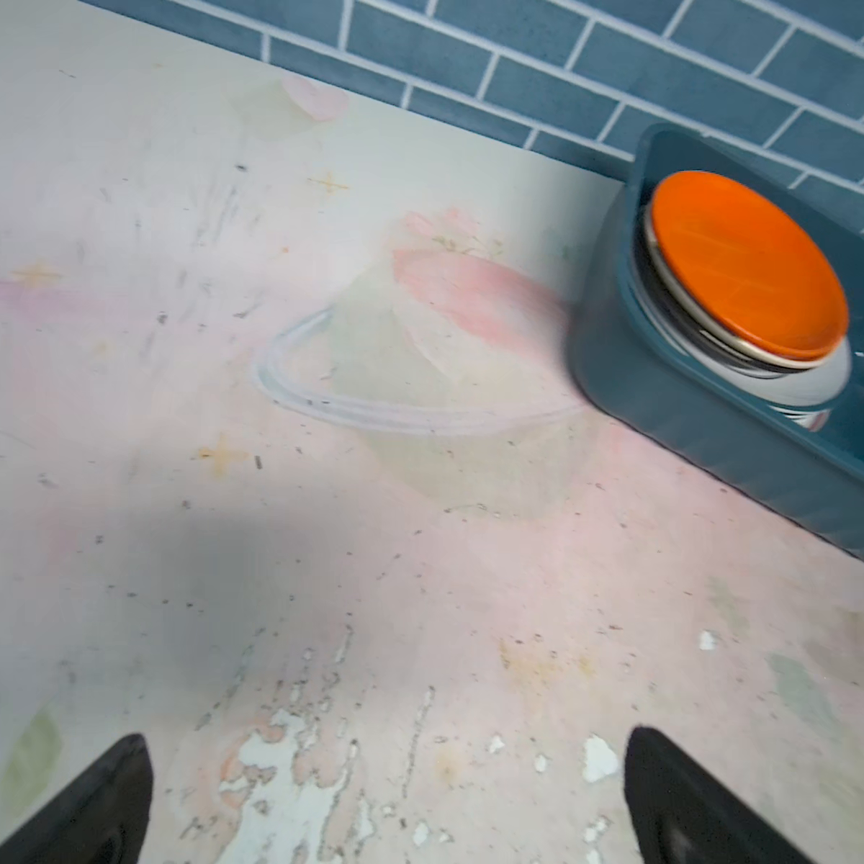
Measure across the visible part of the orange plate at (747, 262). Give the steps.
Real size ≈ 14.8 cm
Edge pixels: (661, 182), (835, 347)
Apparent size = sqrt((835 - 661)^2 + (347 - 182)^2) = 240 px
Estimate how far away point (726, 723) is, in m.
0.258
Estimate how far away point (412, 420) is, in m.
0.284
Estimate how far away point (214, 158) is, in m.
0.329
